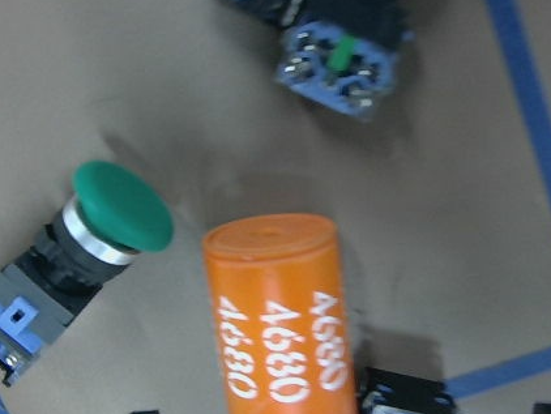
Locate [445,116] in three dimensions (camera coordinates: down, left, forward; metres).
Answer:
(-0.033, -0.062, 0.219)

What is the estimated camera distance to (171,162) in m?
0.23

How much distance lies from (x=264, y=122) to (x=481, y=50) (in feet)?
0.27

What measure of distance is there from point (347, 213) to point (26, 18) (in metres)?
0.14

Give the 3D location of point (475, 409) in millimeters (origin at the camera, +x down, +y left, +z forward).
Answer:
(83, -82, 245)

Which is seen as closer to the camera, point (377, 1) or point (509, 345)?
point (377, 1)

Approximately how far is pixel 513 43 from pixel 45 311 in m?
0.18

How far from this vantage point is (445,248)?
23.0 cm

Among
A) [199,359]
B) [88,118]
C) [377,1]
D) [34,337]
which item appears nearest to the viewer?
[377,1]

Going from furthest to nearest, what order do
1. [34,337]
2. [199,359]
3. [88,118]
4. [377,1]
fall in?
1. [199,359]
2. [88,118]
3. [34,337]
4. [377,1]

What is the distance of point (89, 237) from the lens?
19.3cm

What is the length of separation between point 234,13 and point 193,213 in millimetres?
75

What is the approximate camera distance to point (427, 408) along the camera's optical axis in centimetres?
22.5

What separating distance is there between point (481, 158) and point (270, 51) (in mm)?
87

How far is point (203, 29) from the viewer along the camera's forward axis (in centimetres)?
21.6

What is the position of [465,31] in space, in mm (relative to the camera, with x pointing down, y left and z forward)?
(-62, -67, 212)

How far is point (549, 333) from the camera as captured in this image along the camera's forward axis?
9.30 inches

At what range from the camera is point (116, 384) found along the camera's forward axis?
0.25 metres

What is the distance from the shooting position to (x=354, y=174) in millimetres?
225

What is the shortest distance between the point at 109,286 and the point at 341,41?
0.13 metres

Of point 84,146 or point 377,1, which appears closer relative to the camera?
point 377,1

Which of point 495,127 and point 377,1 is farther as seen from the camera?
point 495,127

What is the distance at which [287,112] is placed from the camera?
22.1cm
